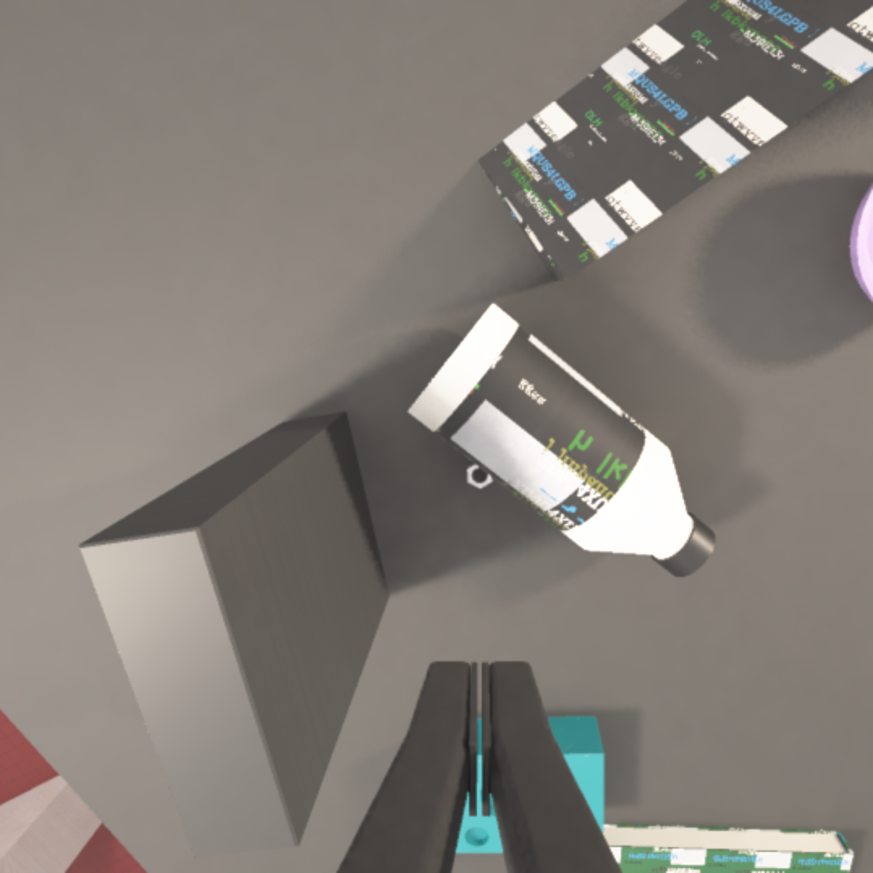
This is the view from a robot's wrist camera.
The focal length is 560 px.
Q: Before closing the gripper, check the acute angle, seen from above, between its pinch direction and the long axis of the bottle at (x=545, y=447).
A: Approx. 39°.
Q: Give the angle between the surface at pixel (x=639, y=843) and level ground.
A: Approx. 89°.
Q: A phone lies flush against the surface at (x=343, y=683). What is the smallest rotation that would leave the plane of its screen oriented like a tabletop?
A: Approx. 90°.
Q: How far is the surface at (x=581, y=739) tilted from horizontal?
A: Approx. 90°.
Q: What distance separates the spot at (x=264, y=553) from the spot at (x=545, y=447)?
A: Approx. 4.6 inches.
